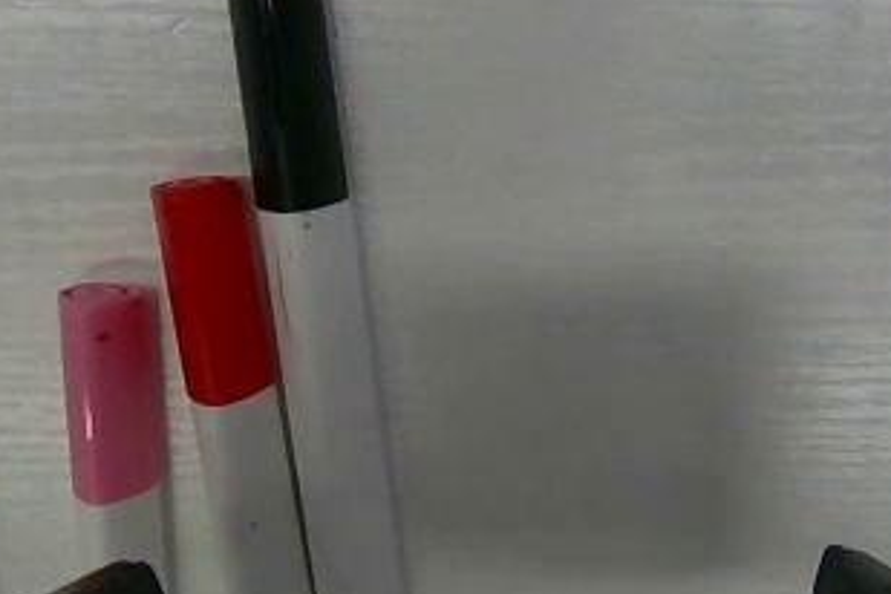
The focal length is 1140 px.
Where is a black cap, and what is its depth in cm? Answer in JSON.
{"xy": [278, 4], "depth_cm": 14.4}
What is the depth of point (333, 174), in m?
0.155
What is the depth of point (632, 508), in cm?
17.8
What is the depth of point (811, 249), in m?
0.164
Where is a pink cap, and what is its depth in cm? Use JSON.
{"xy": [105, 321], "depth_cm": 16.0}
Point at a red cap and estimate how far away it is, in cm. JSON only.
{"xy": [203, 214], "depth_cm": 15.4}
